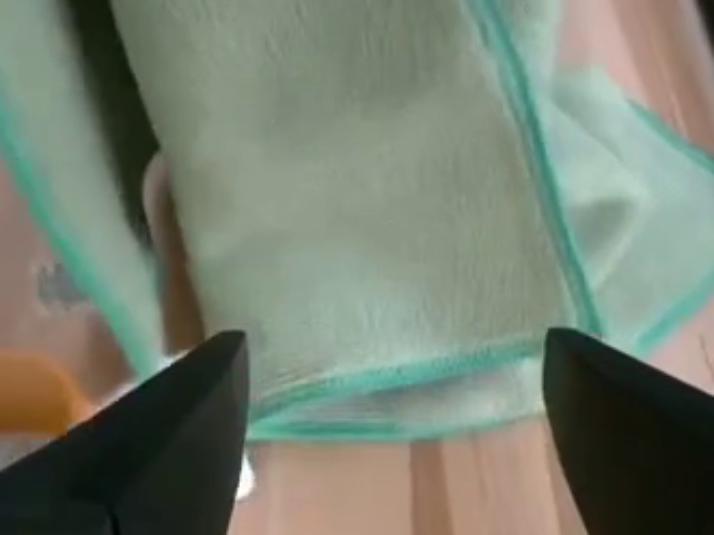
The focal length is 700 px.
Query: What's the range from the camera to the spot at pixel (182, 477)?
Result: Its depth is about 7.4cm.
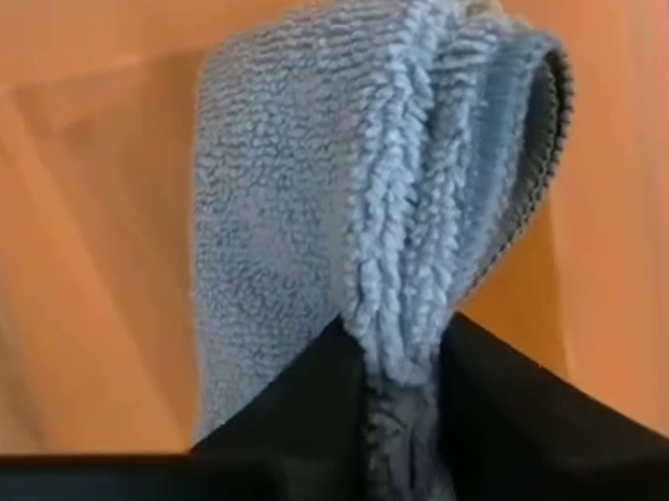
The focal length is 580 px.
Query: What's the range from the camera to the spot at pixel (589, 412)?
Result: Its depth is about 6.6cm.
